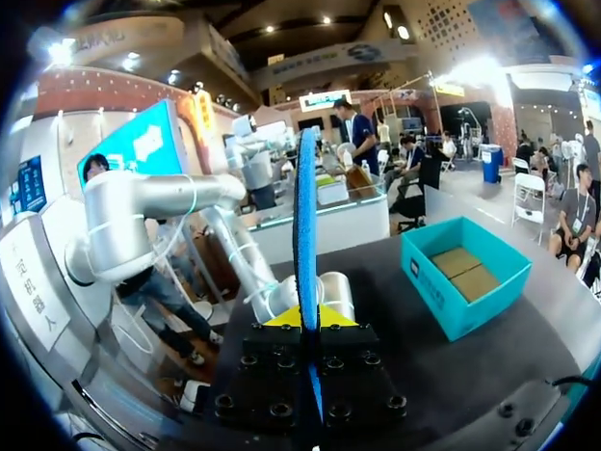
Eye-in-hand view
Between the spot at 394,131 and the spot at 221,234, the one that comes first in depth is the spot at 221,234.
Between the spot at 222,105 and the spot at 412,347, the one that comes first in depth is the spot at 412,347.
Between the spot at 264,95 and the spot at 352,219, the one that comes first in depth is the spot at 352,219.
